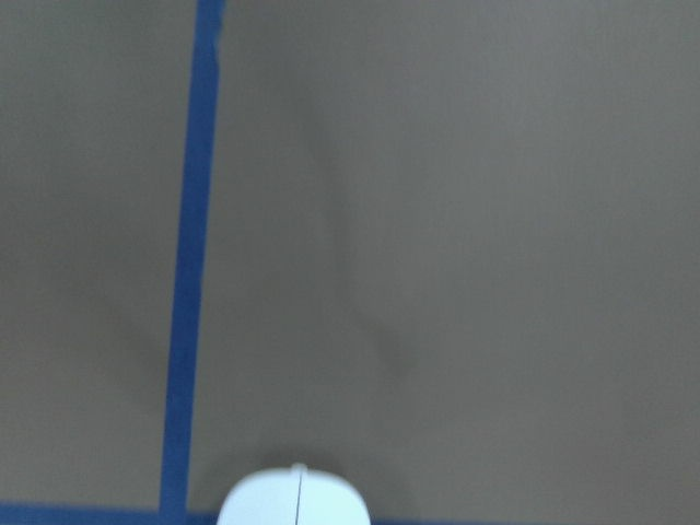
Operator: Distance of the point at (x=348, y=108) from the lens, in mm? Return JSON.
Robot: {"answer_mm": 195}
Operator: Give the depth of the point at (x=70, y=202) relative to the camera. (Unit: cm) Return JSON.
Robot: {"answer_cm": 18.6}
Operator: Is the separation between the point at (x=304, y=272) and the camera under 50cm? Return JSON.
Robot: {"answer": true}
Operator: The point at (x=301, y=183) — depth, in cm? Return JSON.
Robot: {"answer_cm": 19.4}
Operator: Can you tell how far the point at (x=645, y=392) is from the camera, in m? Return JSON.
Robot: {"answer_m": 0.210}
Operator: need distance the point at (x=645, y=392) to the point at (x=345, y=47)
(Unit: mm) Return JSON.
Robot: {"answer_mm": 185}
